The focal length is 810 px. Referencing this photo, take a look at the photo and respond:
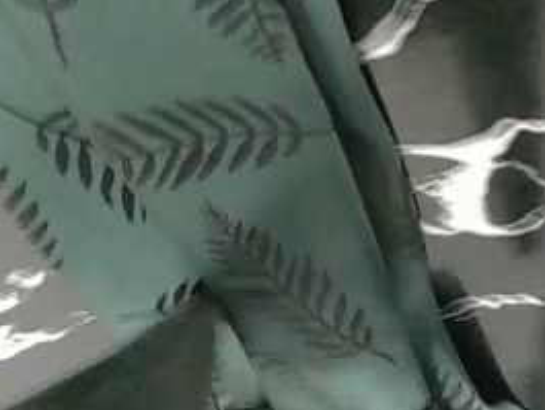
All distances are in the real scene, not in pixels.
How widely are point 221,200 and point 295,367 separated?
1.51 inches

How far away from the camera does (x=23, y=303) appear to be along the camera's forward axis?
0.512 ft

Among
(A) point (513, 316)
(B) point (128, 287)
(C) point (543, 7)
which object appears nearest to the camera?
(C) point (543, 7)

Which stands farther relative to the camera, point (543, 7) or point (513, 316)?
point (513, 316)

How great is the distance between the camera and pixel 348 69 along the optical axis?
0.111m

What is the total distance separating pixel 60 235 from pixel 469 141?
66 mm

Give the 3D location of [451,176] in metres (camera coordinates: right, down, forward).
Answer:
(0.029, -0.005, 0.130)

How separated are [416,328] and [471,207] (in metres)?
0.026

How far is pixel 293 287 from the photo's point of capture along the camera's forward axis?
130 millimetres

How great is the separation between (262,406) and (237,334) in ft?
0.077

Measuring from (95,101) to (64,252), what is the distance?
0.034 metres

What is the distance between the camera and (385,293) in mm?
132

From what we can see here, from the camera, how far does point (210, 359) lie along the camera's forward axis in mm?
146

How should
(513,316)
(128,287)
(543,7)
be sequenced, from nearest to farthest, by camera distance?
(543,7) → (128,287) → (513,316)

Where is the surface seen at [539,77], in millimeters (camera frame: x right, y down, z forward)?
(39, -19, 114)

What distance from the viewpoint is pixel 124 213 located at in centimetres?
12.6

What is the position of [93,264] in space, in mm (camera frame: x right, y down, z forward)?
(-28, 10, 134)

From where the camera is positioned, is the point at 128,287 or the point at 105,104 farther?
the point at 128,287

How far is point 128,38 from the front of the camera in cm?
10.3

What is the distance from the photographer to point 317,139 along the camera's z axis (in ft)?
0.372

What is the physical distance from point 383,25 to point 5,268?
0.266 ft

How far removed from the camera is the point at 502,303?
156 millimetres

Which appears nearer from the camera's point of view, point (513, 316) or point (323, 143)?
point (323, 143)
